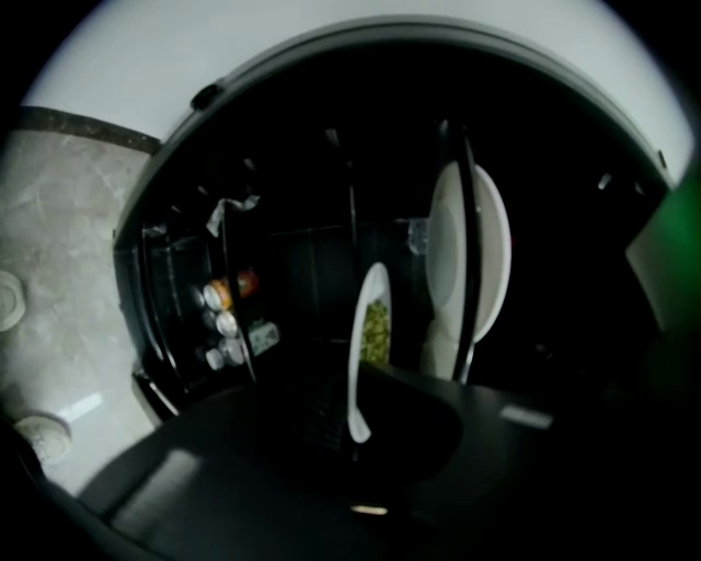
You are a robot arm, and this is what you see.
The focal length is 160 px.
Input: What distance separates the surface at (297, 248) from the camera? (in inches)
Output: approx. 13.6 inches
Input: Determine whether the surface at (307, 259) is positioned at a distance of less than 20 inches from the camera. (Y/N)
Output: Y
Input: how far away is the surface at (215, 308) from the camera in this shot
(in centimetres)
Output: approx. 27.1 centimetres
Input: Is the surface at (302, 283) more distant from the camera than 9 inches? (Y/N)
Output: Y
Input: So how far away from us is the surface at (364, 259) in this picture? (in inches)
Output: approx. 11.9 inches
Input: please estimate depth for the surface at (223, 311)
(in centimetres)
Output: approx. 27.8 centimetres
